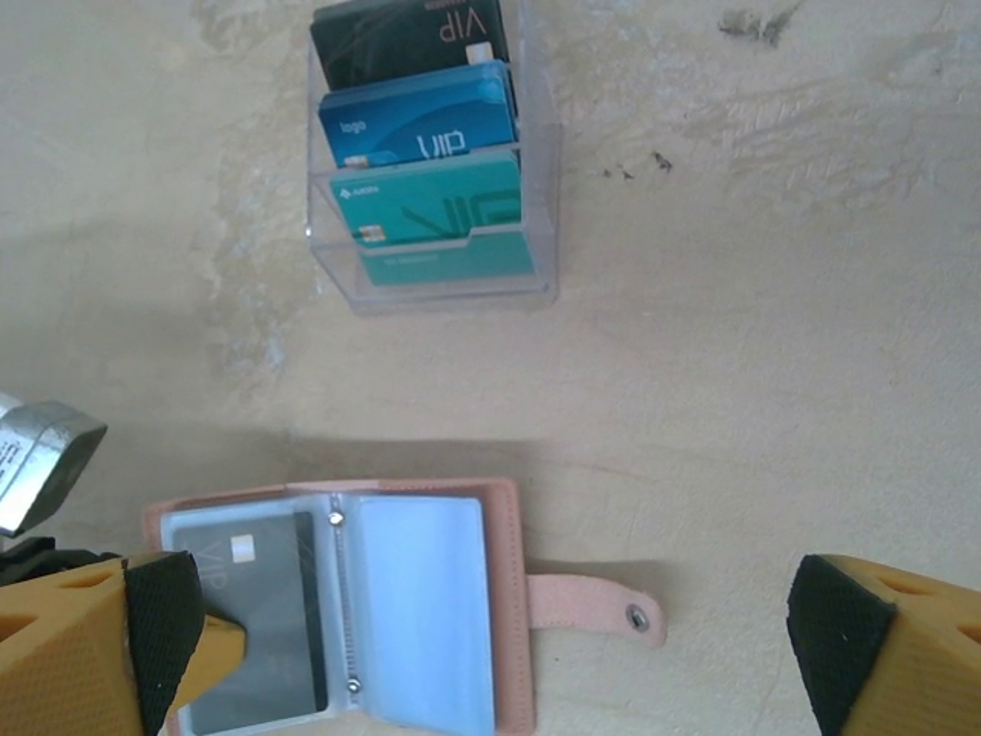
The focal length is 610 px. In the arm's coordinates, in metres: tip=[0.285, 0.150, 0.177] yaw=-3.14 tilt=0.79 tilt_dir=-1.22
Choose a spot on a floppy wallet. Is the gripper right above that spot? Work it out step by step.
Floppy wallet: pixel (383, 597)
Spot straight below the gripper: (626, 549)
Gap right in the image ≈ -0.098 m
Gap up in the image ≈ -0.021 m
Image right, in the arm's axes = (cos(yaw), sin(yaw)) = (cos(-3.14), sin(-3.14)) = (-1.000, -0.002)
Image up, in the arm's axes = (-sin(yaw), cos(yaw)) = (0.002, -1.000)
Move = gap right × image right + gap up × image up = -0.098 × (-1.000, -0.002) + (-0.021) × (0.002, -1.000) = (0.098, 0.021) m
New position = tip + move = (0.285, 0.150) + (0.098, 0.021) = (0.383, 0.171) m
Length of the move = √(0.098² + 0.021²) = 0.100 m
Lined up (within 0.02 m)? 0.100 ≥ 0.02, so no
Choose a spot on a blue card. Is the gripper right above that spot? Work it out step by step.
Blue card: pixel (454, 111)
Spot straight below the gripper: (626, 549)
Gap right in the image ≈ -0.054 m
Gap up in the image ≈ 0.175 m
Image right, in the arm's axes = (cos(yaw), sin(yaw)) = (cos(-3.14), sin(-3.14)) = (-1.000, -0.002)
Image up, in the arm's axes = (-sin(yaw), cos(yaw)) = (0.002, -1.000)
Move = gap right × image right + gap up × image up = -0.054 × (-1.000, -0.002) + 0.175 × (0.002, -1.000) = (0.054, -0.175) m
New position = tip + move = (0.285, 0.150) + (0.054, -0.175) = (0.339, -0.025) m
Length of the move = √(0.054² + (-0.175)²) = 0.183 m
Lined up (within 0.02 m)? 0.183 ≥ 0.02, so no
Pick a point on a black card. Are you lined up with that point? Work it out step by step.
Black card: pixel (365, 39)
Spot straight below the gripper: (626, 549)
Gap right in the image ≈ -0.091 m
Gap up in the image ≈ 0.212 m
Image right, in the arm's axes = (cos(yaw), sin(yaw)) = (cos(-3.14), sin(-3.14)) = (-1.000, -0.002)
Image up, in the arm's axes = (-sin(yaw), cos(yaw)) = (0.002, -1.000)
Move = gap right × image right + gap up × image up = -0.091 × (-1.000, -0.002) + 0.212 × (0.002, -1.000) = (0.091, -0.212) m
New position = tip + move = (0.285, 0.150) + (0.091, -0.212) = (0.376, -0.062) m
Length of the move = √(0.091² + (-0.212)²) = 0.231 m
Lined up (within 0.02 m)? 0.231 ≥ 0.02, so no
